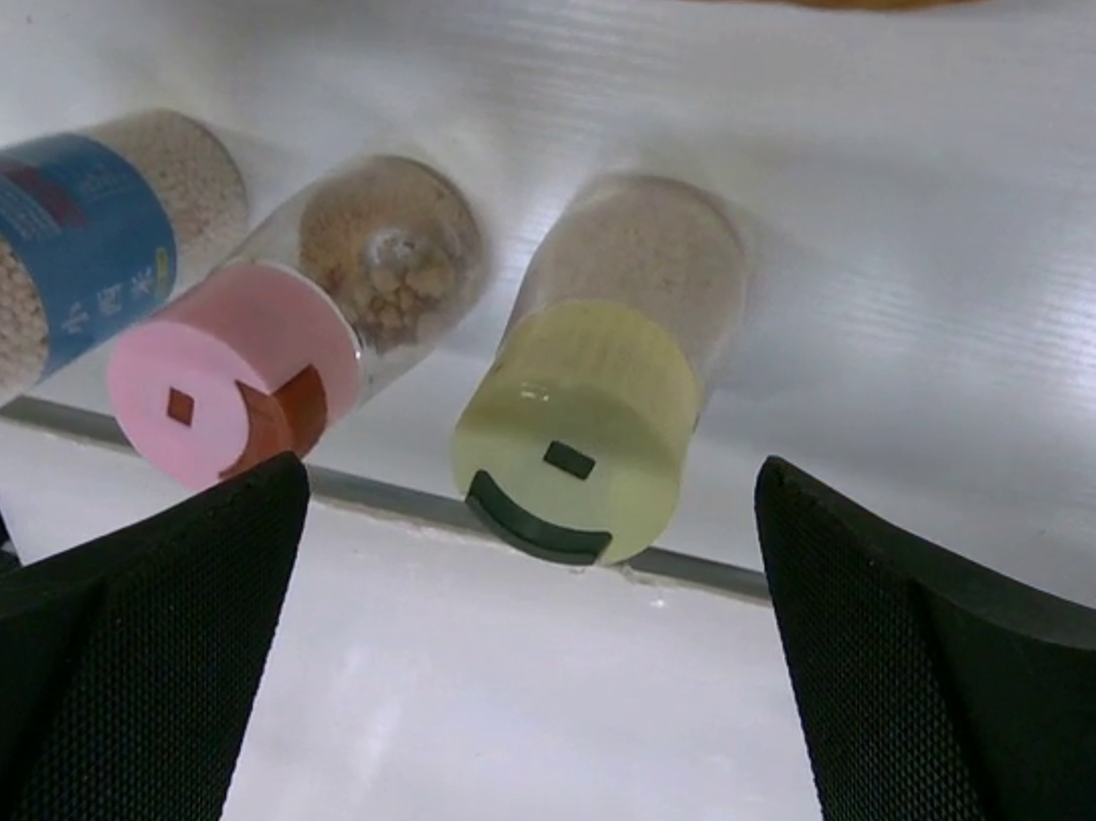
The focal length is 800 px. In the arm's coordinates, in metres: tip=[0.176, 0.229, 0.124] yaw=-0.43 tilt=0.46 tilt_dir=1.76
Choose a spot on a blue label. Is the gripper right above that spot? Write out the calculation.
Blue label: at (45, 263)
Where the gripper would land: (538, 452)
Offset right in the image ≈ -0.135 m
Offset up in the image ≈ 0.018 m
Image right, in the arm's axes = (cos(yaw), sin(yaw)) = (cos(-0.43), sin(-0.43)) = (0.909, -0.417)
Image up, in the arm's axes = (-sin(yaw), cos(yaw)) = (0.417, 0.909)
Move = offset right × image right + offset up × image up = -0.135 × (0.909, -0.417) + 0.018 × (0.417, 0.909) = (-0.115, 0.073) m
Target = tip + move = (0.176, 0.229) + (-0.115, 0.073) = (0.061, 0.302) m
Length of the move = √((-0.115)² + 0.073²) = 0.136 m
Lined up (within 0.02 m)? 0.136 ≥ 0.02, so no
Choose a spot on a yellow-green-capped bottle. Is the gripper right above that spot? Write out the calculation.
Yellow-green-capped bottle: at (573, 419)
Where the gripper would land: (538, 452)
Offset right in the image ≈ 0.007 m
Offset up in the image ≈ 0.007 m
Image right, in the arm's axes = (cos(yaw), sin(yaw)) = (cos(-0.43), sin(-0.43)) = (0.909, -0.417)
Image up, in the arm's axes = (-sin(yaw), cos(yaw)) = (0.417, 0.909)
Move = offset right × image right + offset up × image up = 0.007 × (0.909, -0.417) + 0.007 × (0.417, 0.909) = (0.009, 0.003) m
Target = tip + move = (0.176, 0.229) + (0.009, 0.003) = (0.185, 0.232) m
Length of the move = √(0.009² + 0.003²) = 0.009 m
Lined up (within 0.02 m)? 0.009 < 0.02, so yes
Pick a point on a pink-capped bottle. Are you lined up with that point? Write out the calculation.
Pink-capped bottle: at (229, 375)
Where the gripper would land: (538, 452)
Offset right in the image ≈ -0.068 m
Offset up in the image ≈ 0.007 m
Image right, in the arm's axes = (cos(yaw), sin(yaw)) = (cos(-0.43), sin(-0.43)) = (0.909, -0.417)
Image up, in the arm's axes = (-sin(yaw), cos(yaw)) = (0.417, 0.909)
Move = offset right × image right + offset up × image up = -0.068 × (0.909, -0.417) + 0.007 × (0.417, 0.909) = (-0.059, 0.035) m
Target = tip + move = (0.176, 0.229) + (-0.059, 0.035) = (0.117, 0.264) m
Length of the move = √((-0.059)² + 0.035²) = 0.069 m
Lined up (within 0.02 m)? 0.069 ≥ 0.02, so no
